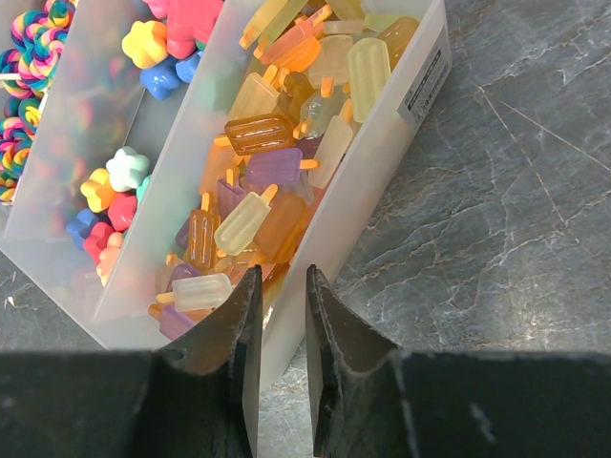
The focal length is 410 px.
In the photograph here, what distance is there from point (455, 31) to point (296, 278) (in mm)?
118

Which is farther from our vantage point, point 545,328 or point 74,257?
point 74,257

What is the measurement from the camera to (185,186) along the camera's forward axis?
0.574 ft

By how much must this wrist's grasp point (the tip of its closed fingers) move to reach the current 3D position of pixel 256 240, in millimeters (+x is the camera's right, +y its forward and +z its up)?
(-13, 21, 12)

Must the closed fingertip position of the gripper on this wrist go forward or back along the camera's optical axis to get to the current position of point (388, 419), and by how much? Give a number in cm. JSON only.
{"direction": "back", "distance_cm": 11.2}

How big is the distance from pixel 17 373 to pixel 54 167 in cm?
20.0

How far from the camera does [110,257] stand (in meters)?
0.21

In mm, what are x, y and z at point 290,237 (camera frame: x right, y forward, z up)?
(-6, 164, -3)

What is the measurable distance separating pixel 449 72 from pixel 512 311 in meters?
0.10

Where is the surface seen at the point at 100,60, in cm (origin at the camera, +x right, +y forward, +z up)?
(-9.8, 19.2, 8.0)

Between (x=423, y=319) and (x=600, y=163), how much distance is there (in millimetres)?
86

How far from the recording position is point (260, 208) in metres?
0.17

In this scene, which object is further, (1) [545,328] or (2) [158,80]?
(2) [158,80]

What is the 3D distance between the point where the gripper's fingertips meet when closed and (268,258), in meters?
0.02

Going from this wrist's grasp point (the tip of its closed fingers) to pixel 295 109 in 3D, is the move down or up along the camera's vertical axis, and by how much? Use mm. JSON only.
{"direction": "up", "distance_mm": 64}

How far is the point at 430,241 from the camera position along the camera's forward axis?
17.3 cm

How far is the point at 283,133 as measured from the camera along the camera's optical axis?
161 millimetres

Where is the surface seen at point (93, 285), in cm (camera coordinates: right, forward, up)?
(-10.7, 20.2, -2.8)

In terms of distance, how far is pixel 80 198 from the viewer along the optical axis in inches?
8.54

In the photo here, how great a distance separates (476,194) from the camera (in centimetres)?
16.6

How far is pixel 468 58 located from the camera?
0.17m

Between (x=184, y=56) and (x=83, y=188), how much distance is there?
88mm

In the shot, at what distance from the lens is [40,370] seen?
0.03m

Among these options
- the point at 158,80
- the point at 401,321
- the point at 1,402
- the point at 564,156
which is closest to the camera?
the point at 1,402

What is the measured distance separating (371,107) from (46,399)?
13.3 cm

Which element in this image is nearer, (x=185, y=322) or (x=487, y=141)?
(x=487, y=141)

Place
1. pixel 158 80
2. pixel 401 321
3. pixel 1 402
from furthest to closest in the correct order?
pixel 158 80 > pixel 401 321 > pixel 1 402
